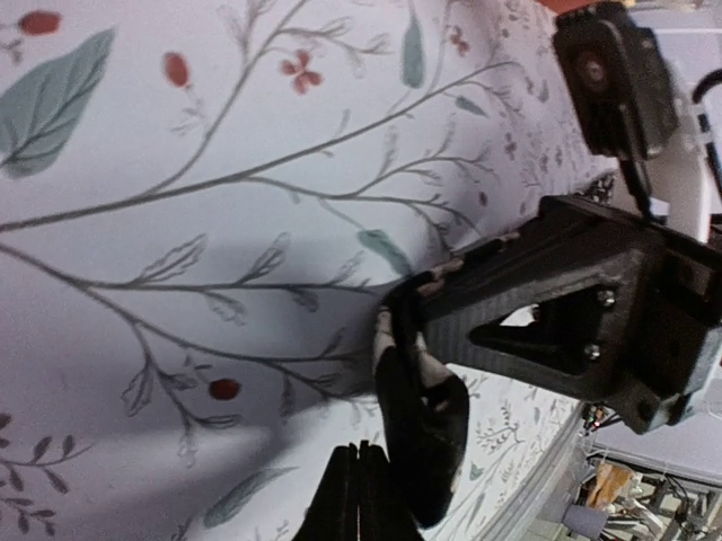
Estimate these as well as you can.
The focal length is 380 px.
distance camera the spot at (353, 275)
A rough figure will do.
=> about 0.11 m
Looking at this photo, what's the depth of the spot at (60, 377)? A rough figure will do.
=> about 0.06 m
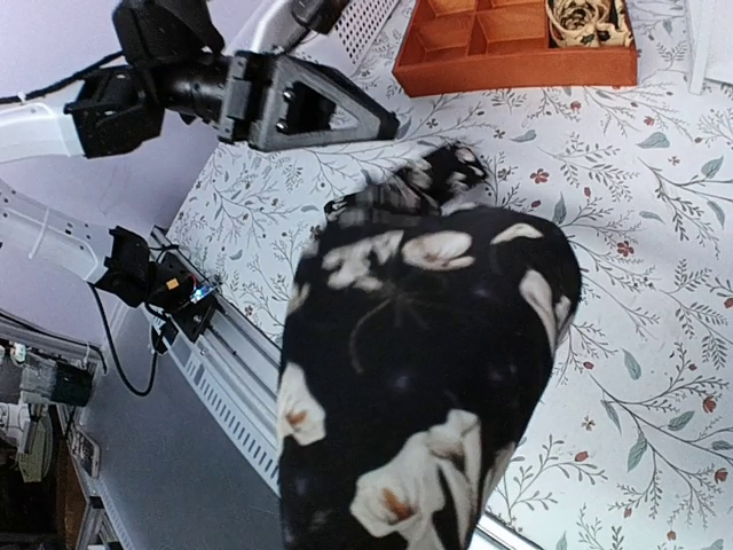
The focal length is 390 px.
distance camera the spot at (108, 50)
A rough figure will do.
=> about 0.49 m
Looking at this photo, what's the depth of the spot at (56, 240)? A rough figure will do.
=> about 0.36 m
